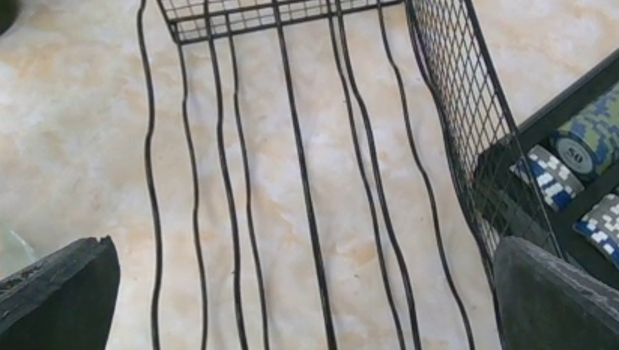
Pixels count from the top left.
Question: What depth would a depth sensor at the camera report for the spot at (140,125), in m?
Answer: about 0.508 m

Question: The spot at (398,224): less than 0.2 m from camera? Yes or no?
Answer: no

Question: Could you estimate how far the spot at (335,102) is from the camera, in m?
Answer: about 0.501 m

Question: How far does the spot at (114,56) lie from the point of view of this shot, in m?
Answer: about 0.541 m

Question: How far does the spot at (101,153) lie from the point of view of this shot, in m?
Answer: about 0.499 m

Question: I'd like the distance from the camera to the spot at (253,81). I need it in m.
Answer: about 0.517 m

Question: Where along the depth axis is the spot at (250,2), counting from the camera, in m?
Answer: about 0.552 m

